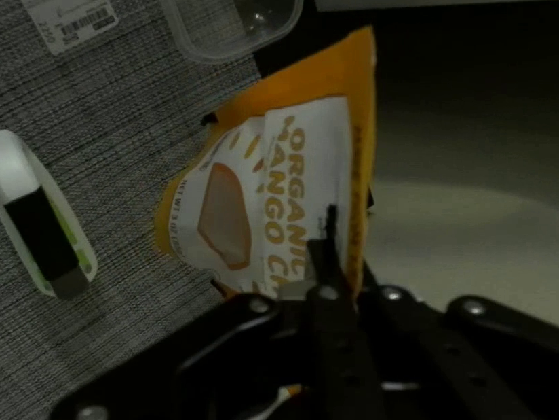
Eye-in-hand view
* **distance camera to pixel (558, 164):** 42.7 cm
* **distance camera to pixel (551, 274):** 34.8 cm
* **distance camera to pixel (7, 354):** 32.0 cm
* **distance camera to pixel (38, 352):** 33.1 cm
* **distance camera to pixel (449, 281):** 36.9 cm
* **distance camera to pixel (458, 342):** 10.3 cm
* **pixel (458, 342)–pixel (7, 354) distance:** 31.6 cm
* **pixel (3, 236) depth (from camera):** 29.7 cm
